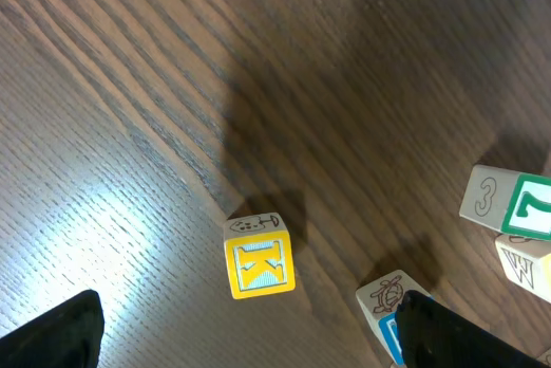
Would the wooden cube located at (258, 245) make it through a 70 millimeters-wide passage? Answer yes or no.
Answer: Yes
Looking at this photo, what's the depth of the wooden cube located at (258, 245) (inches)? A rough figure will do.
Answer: 6
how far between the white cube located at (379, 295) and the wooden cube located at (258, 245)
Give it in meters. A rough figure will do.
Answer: 0.08
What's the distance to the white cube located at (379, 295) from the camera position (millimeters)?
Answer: 183
